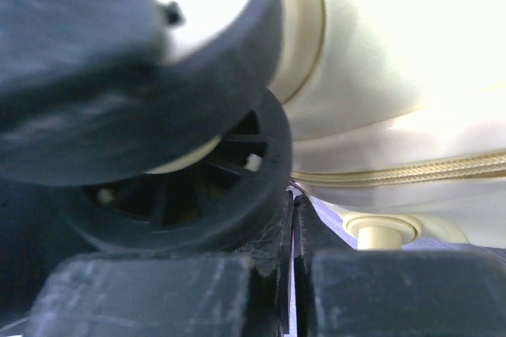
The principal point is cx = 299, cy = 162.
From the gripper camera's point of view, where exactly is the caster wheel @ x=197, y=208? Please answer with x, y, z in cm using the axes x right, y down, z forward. (-2.5, 1.1, 7.8)
